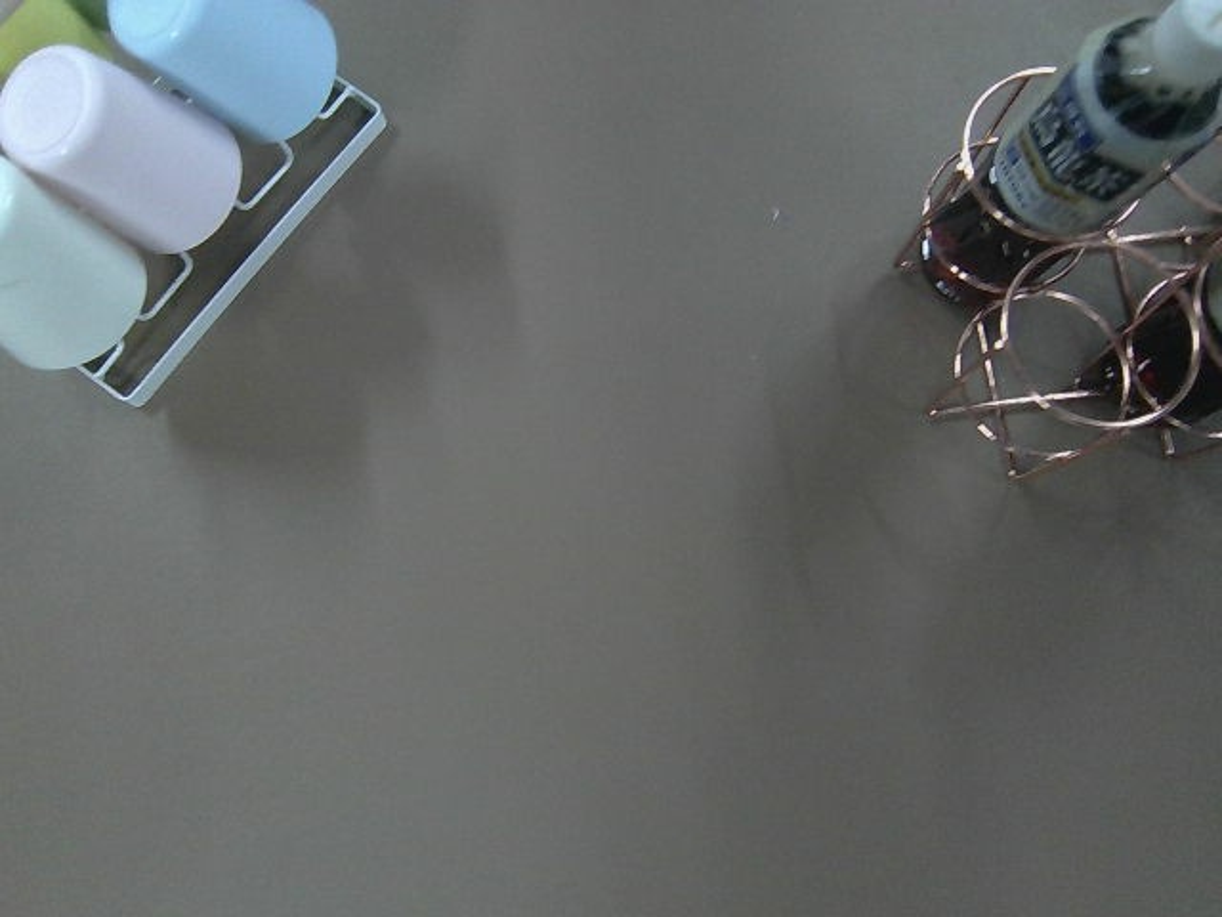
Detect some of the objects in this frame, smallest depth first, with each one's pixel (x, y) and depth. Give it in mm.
1. dark glass bottle: [1140, 96]; 326 mm
2. pale mint plastic cup: [71, 289]; 398 mm
3. pale mint plastic cup: [153, 167]; 406 mm
4. blue plastic cup: [266, 69]; 430 mm
5. white cup rack: [1158, 253]; 514 mm
6. white cup rack: [285, 182]; 538 mm

